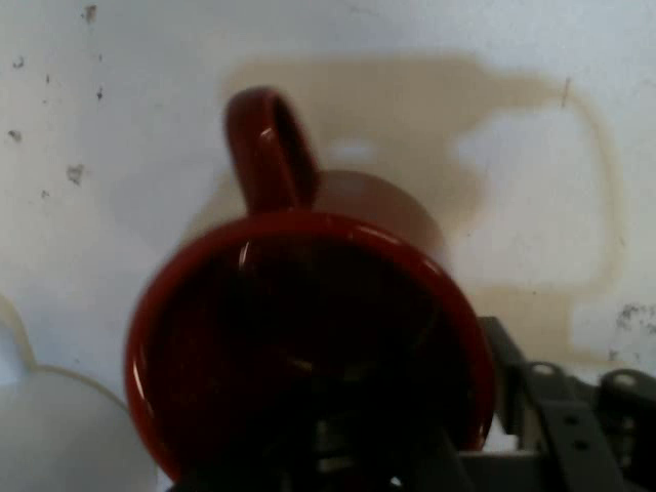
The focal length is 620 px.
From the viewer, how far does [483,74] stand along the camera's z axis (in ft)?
0.73

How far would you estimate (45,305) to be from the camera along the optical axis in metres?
0.27

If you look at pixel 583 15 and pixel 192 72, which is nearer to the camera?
pixel 583 15

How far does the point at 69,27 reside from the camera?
23.6 cm

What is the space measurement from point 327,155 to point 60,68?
0.11 meters

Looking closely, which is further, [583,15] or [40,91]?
[40,91]

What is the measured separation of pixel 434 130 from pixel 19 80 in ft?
0.53

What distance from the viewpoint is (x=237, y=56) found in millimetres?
231

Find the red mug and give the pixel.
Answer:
(308,350)

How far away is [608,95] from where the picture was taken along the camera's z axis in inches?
8.61

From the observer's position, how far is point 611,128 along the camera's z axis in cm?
22.2

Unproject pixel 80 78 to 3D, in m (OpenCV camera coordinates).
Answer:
(-0.096, -0.064, 0.241)

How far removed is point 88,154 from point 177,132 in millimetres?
38

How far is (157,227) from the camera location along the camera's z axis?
0.840ft

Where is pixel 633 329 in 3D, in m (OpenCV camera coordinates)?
(0.119, 0.033, 0.244)

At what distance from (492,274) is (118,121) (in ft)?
0.52

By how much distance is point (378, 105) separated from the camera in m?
0.23
